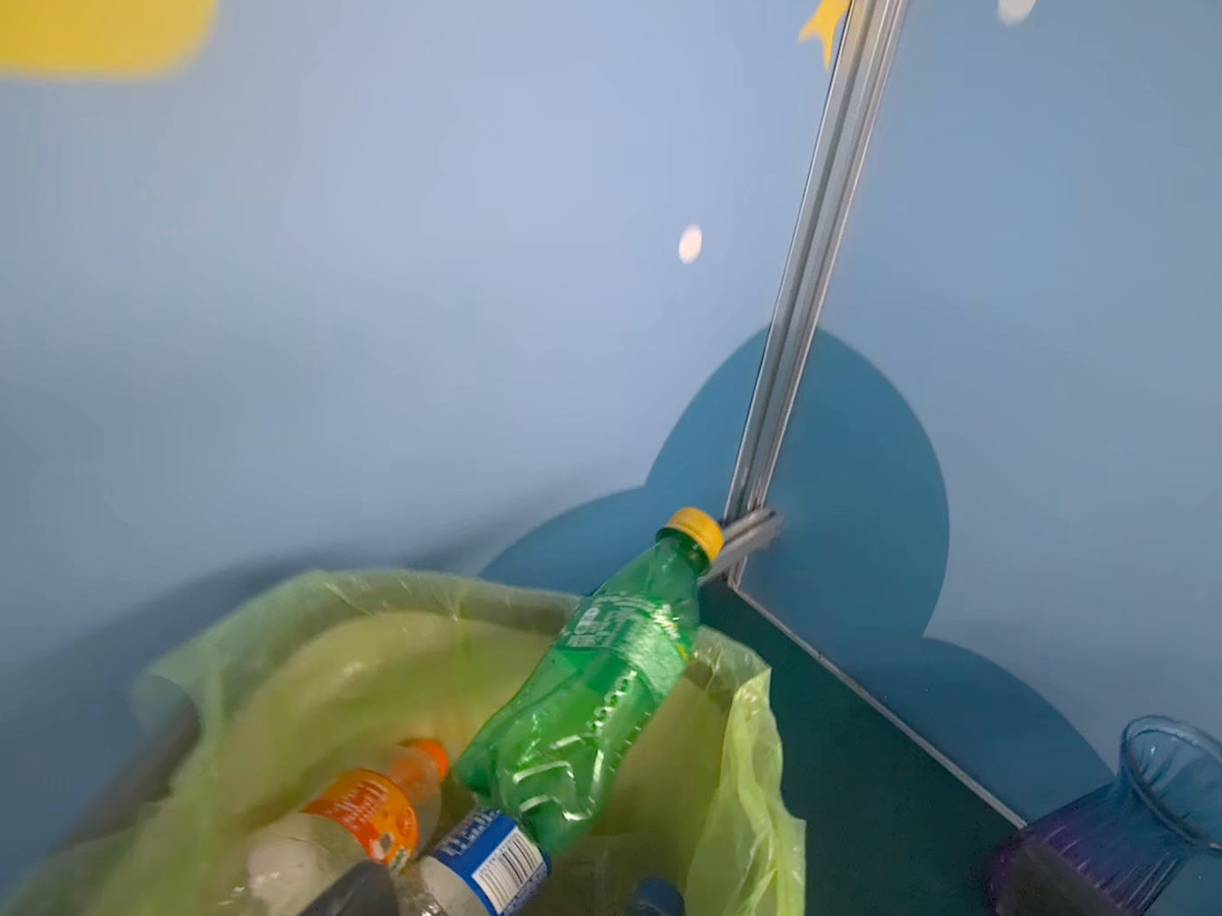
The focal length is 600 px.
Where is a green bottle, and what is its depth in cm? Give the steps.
Pixel: (541, 760)
Opposite edges: (561, 632), (657, 708)
Apparent size = sqrt((657 - 561)^2 + (708 - 632)^2) = 122 px
True size ≈ 5.3 cm
Distance = focal length * true size / apparent size = 600 * 5.3 / 122 = 26.1 cm
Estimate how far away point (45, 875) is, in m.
0.193
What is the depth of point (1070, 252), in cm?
44.8
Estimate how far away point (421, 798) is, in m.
0.312
